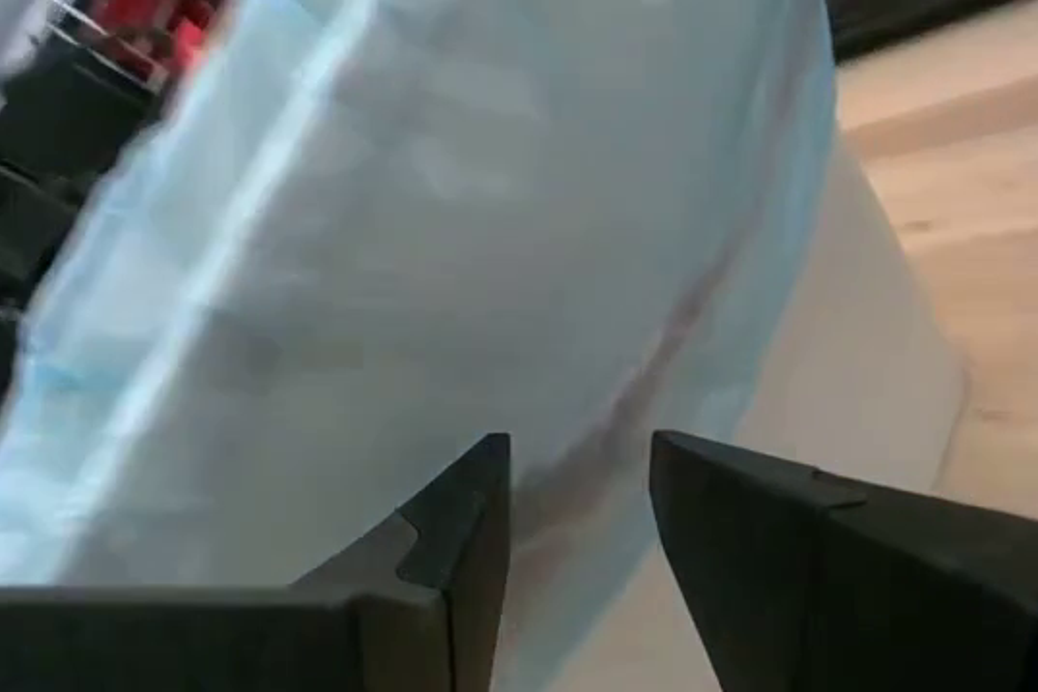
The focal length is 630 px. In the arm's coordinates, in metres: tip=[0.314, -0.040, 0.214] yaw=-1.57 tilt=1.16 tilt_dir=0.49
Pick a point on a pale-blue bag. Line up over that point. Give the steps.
Pale-blue bag: pixel (383, 287)
Spot straight below the gripper: (983, 617)
Error right in the image ~ -0.001 m
Error up in the image ~ 0.015 m
Image right, in the arm's axes = (cos(yaw), sin(yaw)) = (cos(-1.57), sin(-1.57)) = (0.001, -1.000)
Image up, in the arm's axes = (-sin(yaw), cos(yaw)) = (1.000, 0.001)
Move = error right * image right + error up * image up = -0.001 * (0.001, -1.000) + 0.015 * (1.000, 0.001) = (0.015, 0.001) m
Goal = tip + move = (0.314, -0.040) + (0.015, 0.001) = (0.329, -0.039) m
Distance to move = sqrt(0.015**2 + 0.001**2) = 0.015 m
Lined up to begin with (within 0.02 m)? 0.015 < 0.02, so yes
